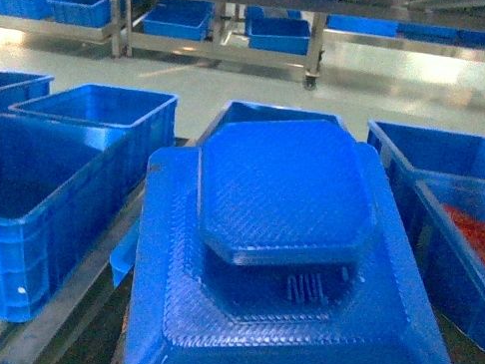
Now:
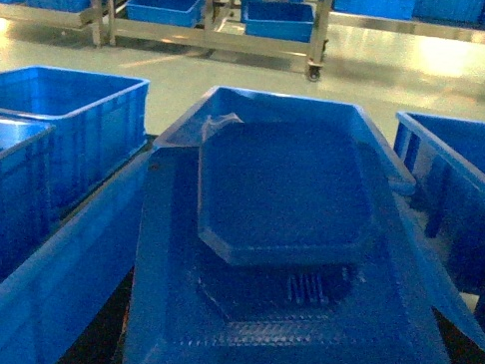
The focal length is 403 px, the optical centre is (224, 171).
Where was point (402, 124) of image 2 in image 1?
[371, 131]
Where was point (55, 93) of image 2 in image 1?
[103, 104]
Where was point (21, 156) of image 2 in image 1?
[114, 151]
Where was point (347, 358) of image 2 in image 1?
on the gripper
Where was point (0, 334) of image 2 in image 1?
hidden
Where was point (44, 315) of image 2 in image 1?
hidden
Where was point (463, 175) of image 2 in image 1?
[400, 165]
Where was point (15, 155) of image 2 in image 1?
[111, 151]
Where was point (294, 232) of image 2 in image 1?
on the gripper
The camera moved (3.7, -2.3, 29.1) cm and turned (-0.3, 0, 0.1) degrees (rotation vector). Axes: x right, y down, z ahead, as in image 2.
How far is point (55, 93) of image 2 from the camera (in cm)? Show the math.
In image 1: (103, 104)
Lens distortion: small
Corrected for the turn = (103, 104) rotated by (0.3, 0, -0.1) degrees = (103, 102)
Disparity in x = 103 - 55 = 48 px
Pixels from centre = 103 - 224 = -121 px
Depth = (focal length × move right - pixels from centre × move ahead) / disparity = (403 × 3.7 - (-121) × 29.1) / 48 = (1491.1 - (-3521.1)) / 48 = 5012.2 / 48 = 104.4 cm
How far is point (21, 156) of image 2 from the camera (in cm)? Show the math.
In image 1: (114, 151)
Lens distortion: small
Corrected for the turn = (114, 151) rotated by (0.3, 0, -0.1) degrees = (114, 149)
Disparity in x = 114 - 21 = 93 px
Pixels from centre = 114 - 224 = -110 px
Depth = (focal length × move right - pixels from centre × move ahead) / disparity = (403 × 3.7 - (-110) × 29.1) / 93 = (1491.1 - (-3201)) / 93 = 4692.1 / 93 = 50.5 cm
